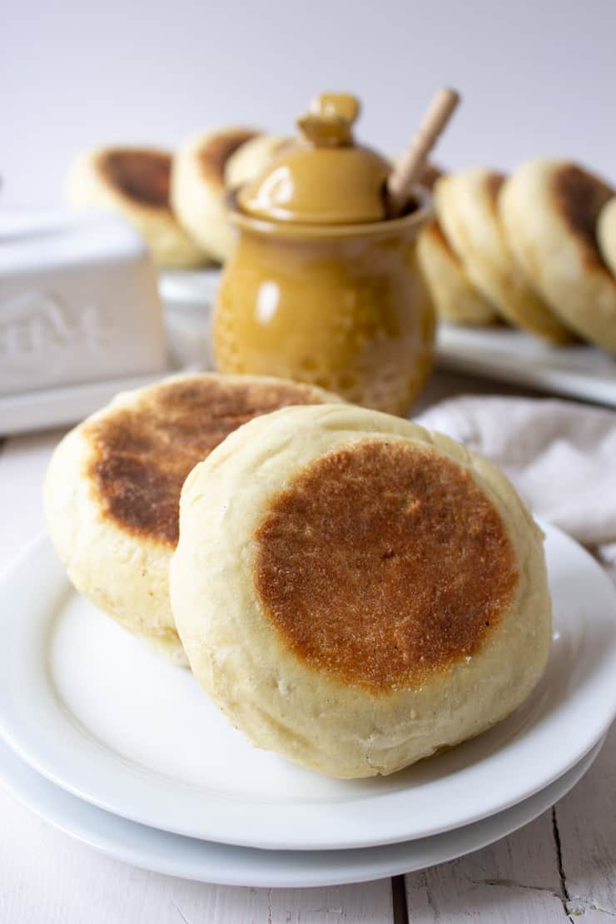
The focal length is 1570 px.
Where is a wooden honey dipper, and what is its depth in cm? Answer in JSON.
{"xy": [419, 151], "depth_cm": 58.7}
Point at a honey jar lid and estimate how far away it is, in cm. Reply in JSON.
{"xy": [320, 173], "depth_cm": 59.2}
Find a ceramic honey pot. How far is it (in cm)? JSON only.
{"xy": [327, 270], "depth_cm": 59.9}
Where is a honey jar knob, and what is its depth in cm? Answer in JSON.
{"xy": [330, 120], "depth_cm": 59.5}
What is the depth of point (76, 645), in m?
0.490
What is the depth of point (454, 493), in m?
0.456
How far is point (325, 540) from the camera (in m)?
0.438
